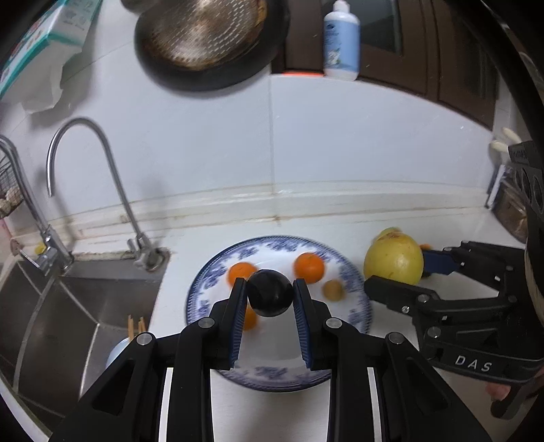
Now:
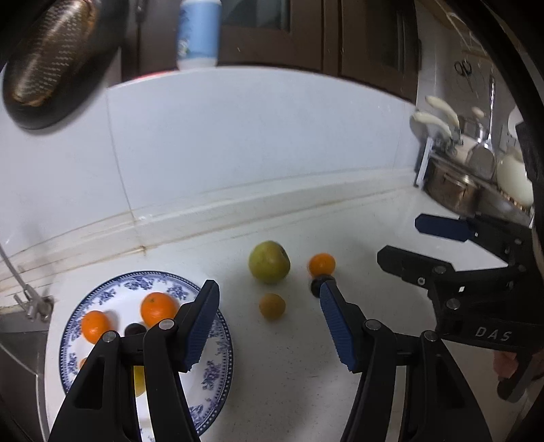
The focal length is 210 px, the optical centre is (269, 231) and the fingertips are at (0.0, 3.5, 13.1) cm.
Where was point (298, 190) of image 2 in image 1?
[404, 193]
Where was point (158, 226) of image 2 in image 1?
[295, 202]
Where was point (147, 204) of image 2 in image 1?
[289, 181]
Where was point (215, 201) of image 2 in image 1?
[344, 189]
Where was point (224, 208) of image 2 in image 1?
[351, 197]
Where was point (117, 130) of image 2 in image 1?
[276, 113]
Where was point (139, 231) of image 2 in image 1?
[277, 202]
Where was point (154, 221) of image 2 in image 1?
[294, 196]
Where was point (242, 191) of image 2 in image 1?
[365, 187]
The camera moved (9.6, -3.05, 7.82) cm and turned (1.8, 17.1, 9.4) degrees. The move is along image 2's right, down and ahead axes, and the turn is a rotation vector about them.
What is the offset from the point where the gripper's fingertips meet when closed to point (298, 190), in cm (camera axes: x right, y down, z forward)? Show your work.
Match in image 1: (404, 193)
Lens distortion: too large to triangulate
Depth by eye ≈ 35.8 cm
Right of the camera = (x - centre x) × depth / focal length = (298 - 269) × 35.8 / 210 = 4.9 cm
Down from the camera = (y - centre y) × depth / focal length = (190 - 231) × 35.8 / 210 = -7.0 cm
From the fingertips = (right, down, depth) - fingertips = (4.9, -7.0, 35.8) - (0.0, 3.5, 13.1) = (4.9, -10.5, 22.7) cm
Is that point where the fingertips would close? no
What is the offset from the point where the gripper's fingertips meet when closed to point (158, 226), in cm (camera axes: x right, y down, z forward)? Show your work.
Match in image 1: (295, 202)
Lens distortion: too large to triangulate
Depth by eye ≈ 28.4 cm
Right of the camera ≈ -16.7 cm
Down from the camera ≈ -0.6 cm
From the fingertips = (right, down, depth) - fingertips = (-16.7, -0.6, 28.4) - (0.0, 3.5, 13.1) = (-16.7, -4.1, 15.3) cm
Is that point where the fingertips would close? no
